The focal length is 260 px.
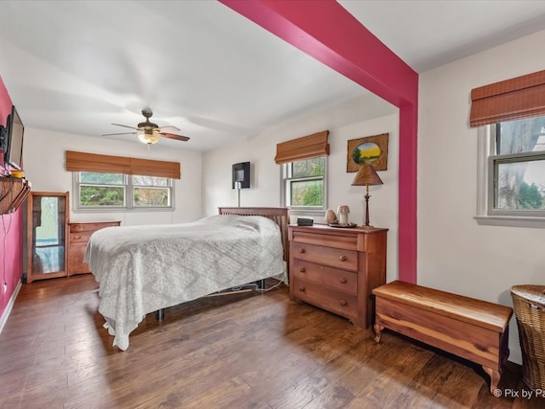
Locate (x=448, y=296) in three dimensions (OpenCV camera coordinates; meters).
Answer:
(1.38, 0.72, 1.97)

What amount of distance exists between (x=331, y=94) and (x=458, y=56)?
114cm

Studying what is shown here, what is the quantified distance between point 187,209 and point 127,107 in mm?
2987

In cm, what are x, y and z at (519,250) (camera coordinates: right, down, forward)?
(180, 33, 183)

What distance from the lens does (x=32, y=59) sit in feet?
7.06

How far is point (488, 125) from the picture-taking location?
1.97 meters

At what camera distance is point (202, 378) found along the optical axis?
5.56 feet

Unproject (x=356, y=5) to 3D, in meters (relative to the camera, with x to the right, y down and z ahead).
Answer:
(0.51, -1.21, 1.54)

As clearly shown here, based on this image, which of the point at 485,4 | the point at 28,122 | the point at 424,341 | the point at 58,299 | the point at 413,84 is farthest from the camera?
the point at 28,122

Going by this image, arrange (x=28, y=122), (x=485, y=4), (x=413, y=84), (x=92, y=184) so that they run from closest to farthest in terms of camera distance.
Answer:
1. (x=485, y=4)
2. (x=413, y=84)
3. (x=28, y=122)
4. (x=92, y=184)

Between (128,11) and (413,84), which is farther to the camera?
(413,84)

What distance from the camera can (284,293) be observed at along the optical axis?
3322mm

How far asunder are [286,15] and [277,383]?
2.12m

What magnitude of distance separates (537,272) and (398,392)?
1290 millimetres

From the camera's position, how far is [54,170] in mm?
4332

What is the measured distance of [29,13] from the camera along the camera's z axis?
64.4 inches

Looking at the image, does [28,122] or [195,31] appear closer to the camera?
[195,31]

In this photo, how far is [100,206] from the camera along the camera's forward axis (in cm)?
480

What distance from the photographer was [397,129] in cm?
255

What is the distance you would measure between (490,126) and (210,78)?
8.03ft

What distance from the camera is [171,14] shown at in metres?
1.63

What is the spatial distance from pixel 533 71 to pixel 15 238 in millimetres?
5467
